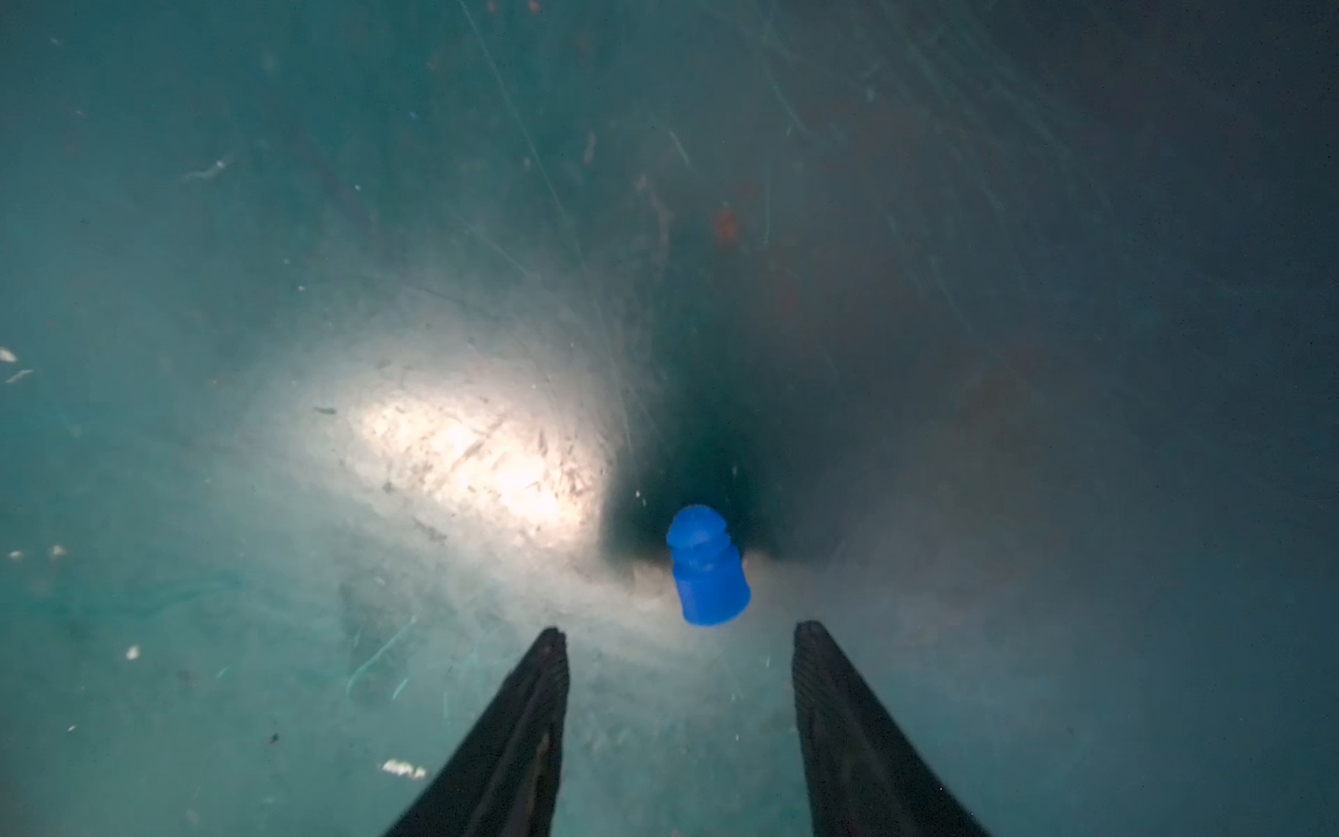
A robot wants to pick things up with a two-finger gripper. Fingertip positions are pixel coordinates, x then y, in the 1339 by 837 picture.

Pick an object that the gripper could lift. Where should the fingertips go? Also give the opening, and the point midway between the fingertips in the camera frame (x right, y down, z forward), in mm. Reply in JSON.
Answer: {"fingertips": [[630, 578], [782, 527]], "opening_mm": 38, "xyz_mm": [8, 36, 111]}

